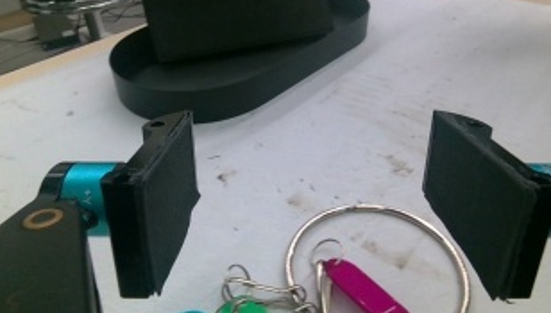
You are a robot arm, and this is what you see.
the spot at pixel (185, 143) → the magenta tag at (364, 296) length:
5 inches
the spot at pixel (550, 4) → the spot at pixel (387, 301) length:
22 inches
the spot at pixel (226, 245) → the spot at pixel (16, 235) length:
6 inches
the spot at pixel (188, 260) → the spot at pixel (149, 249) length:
5 inches
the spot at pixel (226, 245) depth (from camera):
8 inches
